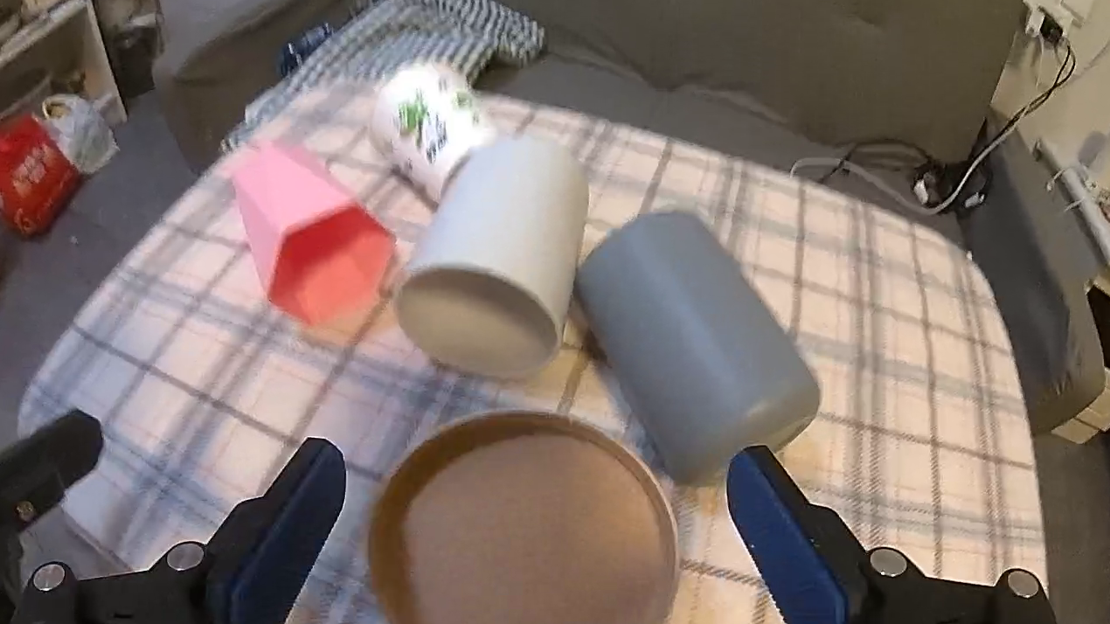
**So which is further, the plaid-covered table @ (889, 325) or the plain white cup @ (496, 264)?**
The plaid-covered table.

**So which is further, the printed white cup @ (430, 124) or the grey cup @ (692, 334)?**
The printed white cup.

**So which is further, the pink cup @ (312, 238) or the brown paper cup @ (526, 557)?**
The pink cup.

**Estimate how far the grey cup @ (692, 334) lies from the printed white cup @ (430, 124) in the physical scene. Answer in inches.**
6.9 inches.

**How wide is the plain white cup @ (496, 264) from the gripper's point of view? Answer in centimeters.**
6.4 centimeters.

